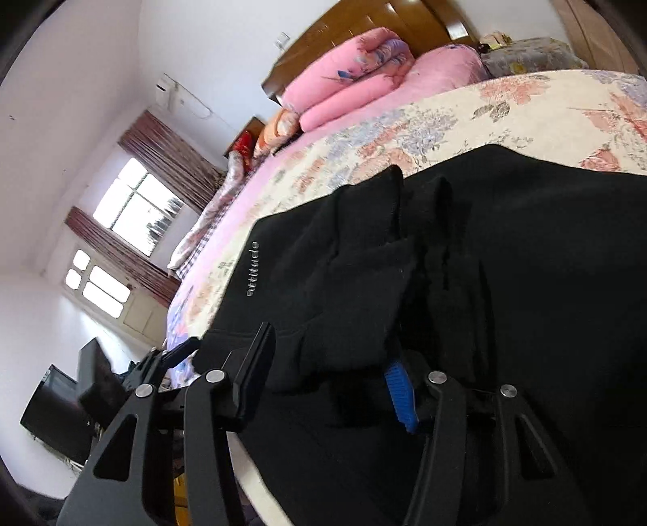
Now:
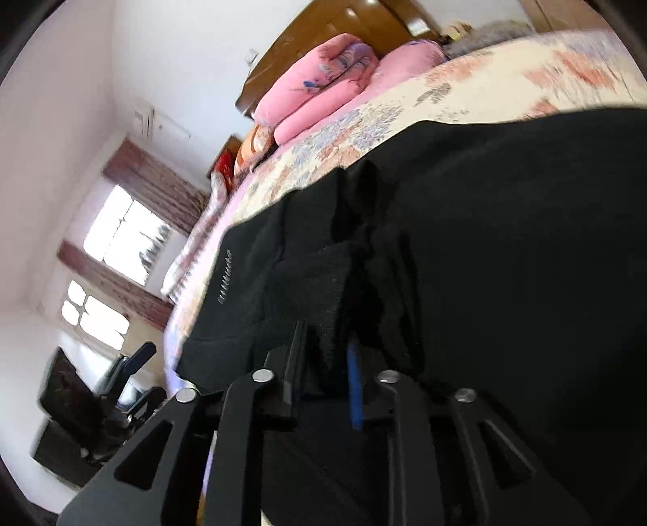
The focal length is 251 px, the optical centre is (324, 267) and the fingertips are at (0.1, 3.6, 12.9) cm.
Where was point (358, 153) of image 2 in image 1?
[409, 158]
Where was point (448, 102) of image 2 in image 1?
[509, 124]
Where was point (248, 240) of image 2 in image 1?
[288, 234]
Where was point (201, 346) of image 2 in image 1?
[226, 339]
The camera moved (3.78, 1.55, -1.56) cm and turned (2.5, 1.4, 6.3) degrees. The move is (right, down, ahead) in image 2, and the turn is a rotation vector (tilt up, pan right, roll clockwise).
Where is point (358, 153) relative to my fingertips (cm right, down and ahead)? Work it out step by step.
Match in image 1: (409, 158)
Lens distortion: too large to triangulate
Depth ≈ 29.0 cm
Right of the camera ≈ 4.2 cm
Down from the camera ≈ -14.4 cm
Offset = (right, down, depth) - fingertips = (4.2, -14.4, 29.0) - (0.1, 3.6, 12.9) = (4.1, -18.0, 16.1) cm
If I closed now, would that point be between the fingertips? no
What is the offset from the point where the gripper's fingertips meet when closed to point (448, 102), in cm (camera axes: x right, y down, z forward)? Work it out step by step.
Match in image 1: (509, 124)
Lens distortion: too large to triangulate
Depth ≈ 20.0 cm
Right of the camera ≈ 13.2 cm
Down from the camera ≈ -17.6 cm
Offset = (right, down, depth) - fingertips = (13.2, -17.6, 20.0) - (0.1, 3.6, 12.9) = (13.1, -21.2, 7.1) cm
If I closed now, would that point be between the fingertips? no
